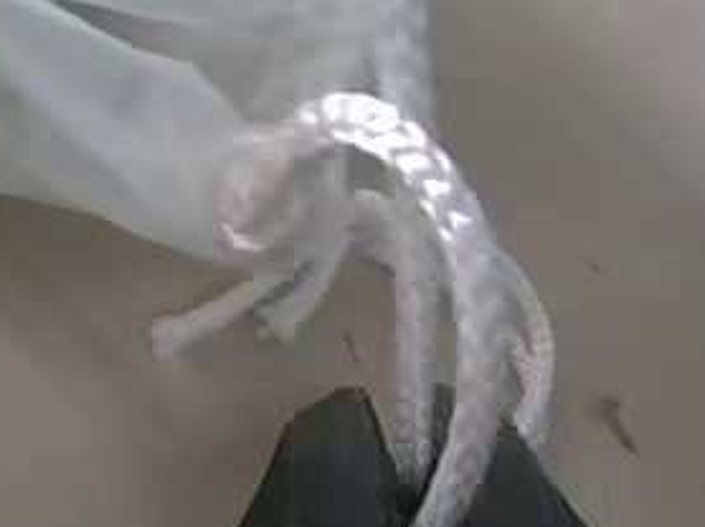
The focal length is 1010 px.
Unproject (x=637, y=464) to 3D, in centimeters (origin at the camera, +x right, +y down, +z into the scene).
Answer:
(3.5, 2.5, 12.5)

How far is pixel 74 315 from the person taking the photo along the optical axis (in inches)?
4.11

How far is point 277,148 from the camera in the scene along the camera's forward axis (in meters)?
0.094

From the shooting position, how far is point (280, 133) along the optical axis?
0.309ft

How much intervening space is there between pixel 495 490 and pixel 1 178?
59 millimetres

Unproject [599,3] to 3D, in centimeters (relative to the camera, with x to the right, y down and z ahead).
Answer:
(5.0, -5.2, 21.3)

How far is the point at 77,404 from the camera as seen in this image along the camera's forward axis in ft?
0.323

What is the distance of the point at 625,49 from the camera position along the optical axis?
0.206 meters

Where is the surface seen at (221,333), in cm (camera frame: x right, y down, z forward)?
(-1.5, 0.8, 11.1)

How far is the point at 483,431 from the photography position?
7.7 cm

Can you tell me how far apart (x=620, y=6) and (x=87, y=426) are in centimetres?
16.0

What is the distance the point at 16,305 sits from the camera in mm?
102

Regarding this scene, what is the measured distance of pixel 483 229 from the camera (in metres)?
0.075

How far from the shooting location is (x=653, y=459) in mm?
127

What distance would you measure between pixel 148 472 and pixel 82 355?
0.015 m
